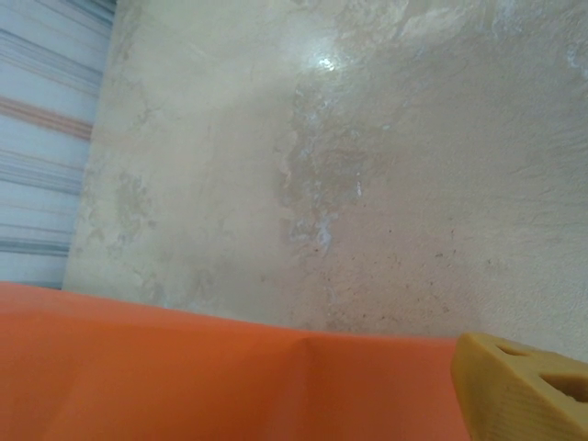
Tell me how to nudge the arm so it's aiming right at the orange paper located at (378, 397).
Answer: Move 4.6 centimetres right and 10.4 centimetres down to align with the orange paper.
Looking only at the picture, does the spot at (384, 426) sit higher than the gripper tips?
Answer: No.
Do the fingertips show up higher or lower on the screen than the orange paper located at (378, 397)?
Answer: In the image, the fingertips appear higher than the orange paper located at (378, 397).
